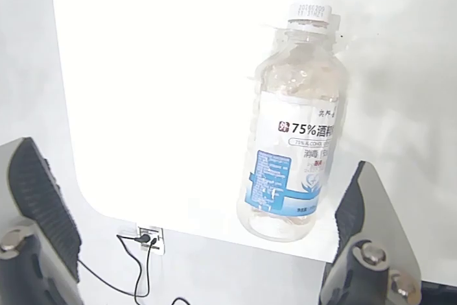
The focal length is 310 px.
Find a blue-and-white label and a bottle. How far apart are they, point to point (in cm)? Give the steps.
Blue-and-white label: at (295, 130), depth ≈ 21.9 cm
Bottle: at (301, 80), depth ≈ 21.2 cm
Difference in the image plane ≈ 3.4 cm
Depth difference = 21.9 − 21.2 = 0.7 cm
Straight-line distance = √(difference in the image plane² + depth difference²) = √(3.4² + 0.7²) = 3.5 cm
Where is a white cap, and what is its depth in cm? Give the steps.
Pixel: (303, 13)
Opposite edges: (289, 12), (330, 14)
Span in the image = √((330 − 289)² + (14 − 12)²) = 41 px
True span ≈ 2.8 cm
Depth = focal length × true span / span in the image = 310 × 2.8 / 41 = 21.2 cm
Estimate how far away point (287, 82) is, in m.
0.215
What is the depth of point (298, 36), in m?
0.225
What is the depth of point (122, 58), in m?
0.330
